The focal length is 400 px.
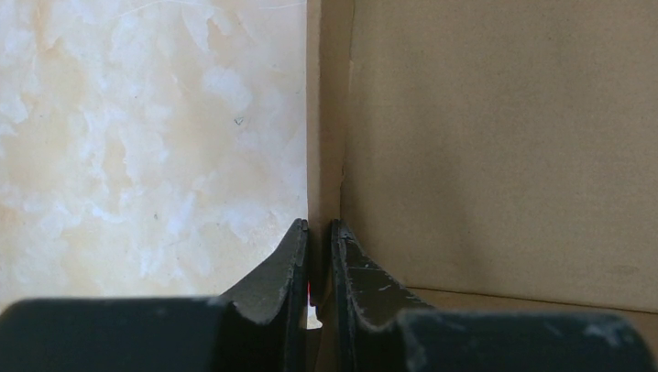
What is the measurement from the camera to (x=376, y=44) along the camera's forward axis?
0.489 ft

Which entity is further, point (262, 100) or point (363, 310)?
point (262, 100)

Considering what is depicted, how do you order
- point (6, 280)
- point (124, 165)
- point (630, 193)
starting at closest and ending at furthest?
point (630, 193) → point (124, 165) → point (6, 280)

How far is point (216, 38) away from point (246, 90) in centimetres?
2.7

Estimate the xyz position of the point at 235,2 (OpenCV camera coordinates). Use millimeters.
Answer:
(-40, -78, 166)

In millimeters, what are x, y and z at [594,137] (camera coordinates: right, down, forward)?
(90, -16, 135)

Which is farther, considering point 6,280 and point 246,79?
point 6,280

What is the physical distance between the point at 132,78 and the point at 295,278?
140mm

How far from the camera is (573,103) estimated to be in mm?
135

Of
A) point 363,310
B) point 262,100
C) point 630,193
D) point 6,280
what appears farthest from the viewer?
point 6,280

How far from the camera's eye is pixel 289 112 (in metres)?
0.17

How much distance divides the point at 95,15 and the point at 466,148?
0.18 m

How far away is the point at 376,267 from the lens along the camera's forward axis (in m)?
0.10

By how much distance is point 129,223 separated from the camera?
19.3cm

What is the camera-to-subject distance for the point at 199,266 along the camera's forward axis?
0.18 meters

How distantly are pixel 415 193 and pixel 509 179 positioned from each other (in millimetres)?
34

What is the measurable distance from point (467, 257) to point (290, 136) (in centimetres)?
8.5

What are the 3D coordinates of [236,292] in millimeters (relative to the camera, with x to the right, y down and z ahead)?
(-19, 22, 83)

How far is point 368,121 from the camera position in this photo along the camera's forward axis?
0.505 ft

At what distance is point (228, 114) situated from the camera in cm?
17.3

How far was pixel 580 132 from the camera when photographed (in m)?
0.14

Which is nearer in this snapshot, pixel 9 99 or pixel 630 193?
pixel 630 193

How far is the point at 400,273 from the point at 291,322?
3.04 inches
